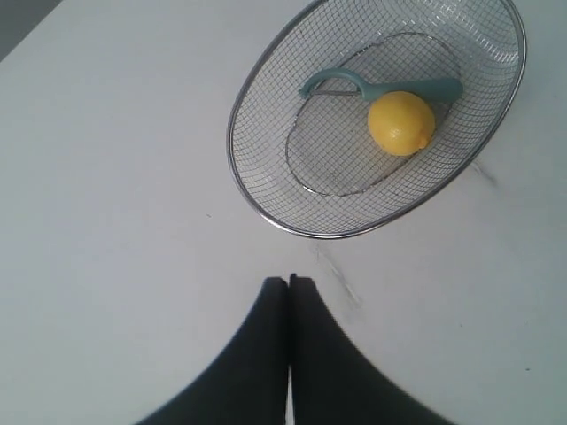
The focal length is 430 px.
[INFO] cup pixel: Can't see any cup
